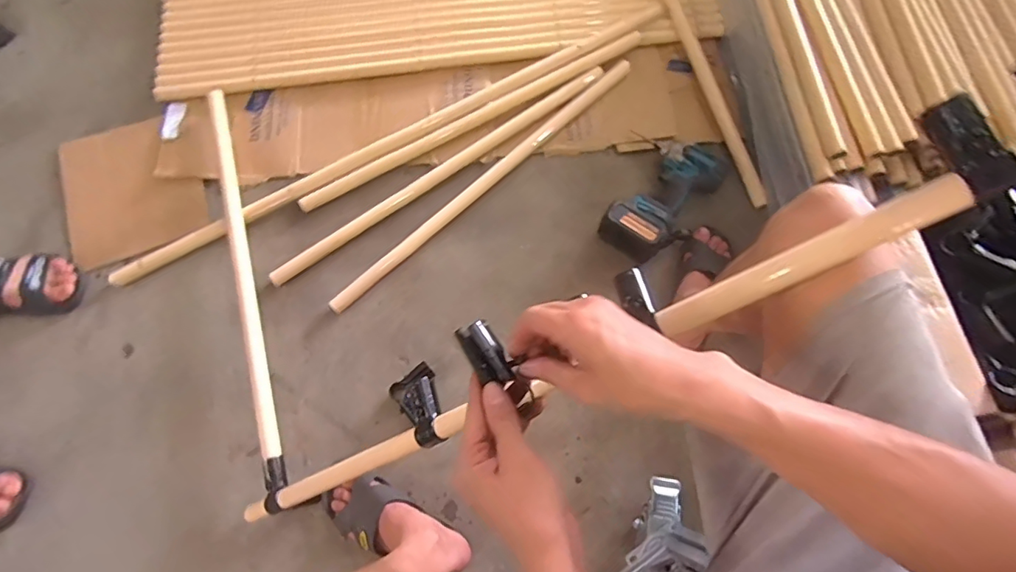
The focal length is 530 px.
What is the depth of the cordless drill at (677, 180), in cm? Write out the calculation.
Edge pixels: (709, 152), (617, 249)
Real size ≈ 25.2 cm
Size in pixels = √((709 - 617)² + (249 - 152)²) = 134 px
Distance from the camera = focal length × real size / size in pixels = 530 × 25.2 / 134 = 99.7 cm
